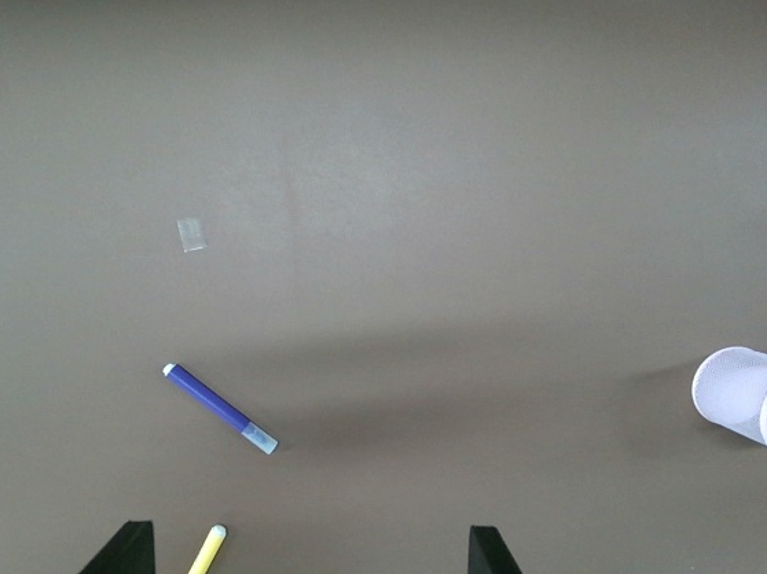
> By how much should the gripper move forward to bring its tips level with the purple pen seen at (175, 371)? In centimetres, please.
~35.2 cm.
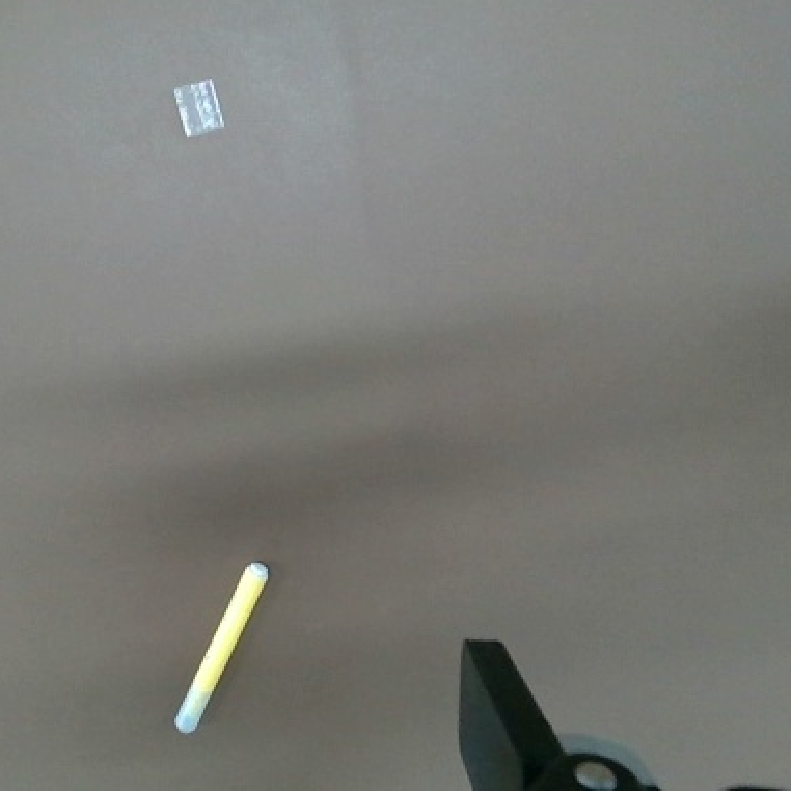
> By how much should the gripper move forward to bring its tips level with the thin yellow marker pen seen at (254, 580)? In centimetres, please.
~35.9 cm.
